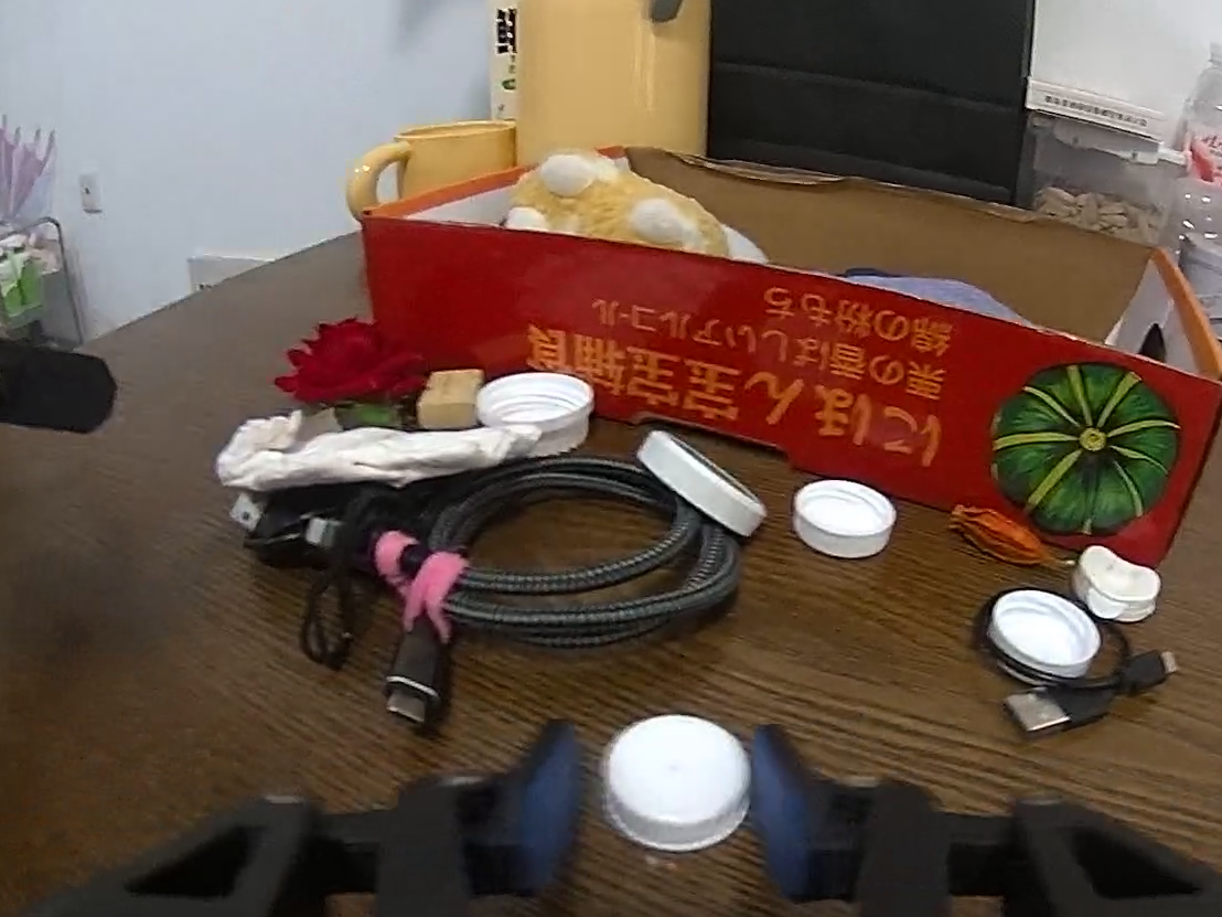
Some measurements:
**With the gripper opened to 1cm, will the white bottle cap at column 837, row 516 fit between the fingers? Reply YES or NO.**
NO

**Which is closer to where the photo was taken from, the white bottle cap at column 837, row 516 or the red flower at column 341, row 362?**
white bottle cap

